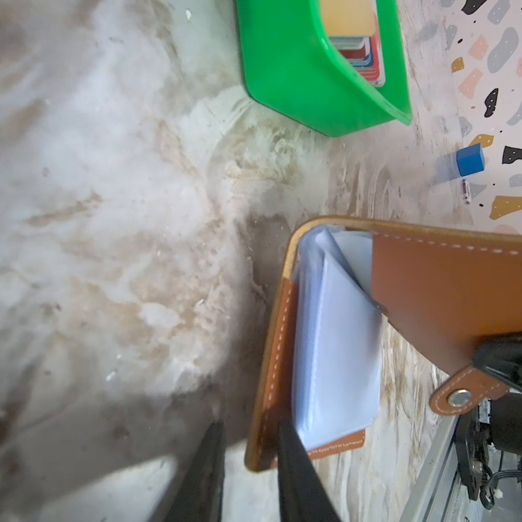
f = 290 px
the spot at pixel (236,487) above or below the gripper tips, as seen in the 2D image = below
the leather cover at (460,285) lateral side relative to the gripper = right
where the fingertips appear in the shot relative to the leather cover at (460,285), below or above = below
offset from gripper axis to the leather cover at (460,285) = right: 7 centimetres, then up: 4 centimetres
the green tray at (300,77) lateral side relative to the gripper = right
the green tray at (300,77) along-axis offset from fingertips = 7 centimetres
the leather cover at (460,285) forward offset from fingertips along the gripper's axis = 2 centimetres
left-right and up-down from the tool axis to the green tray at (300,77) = right: 2 centimetres, then up: 10 centimetres
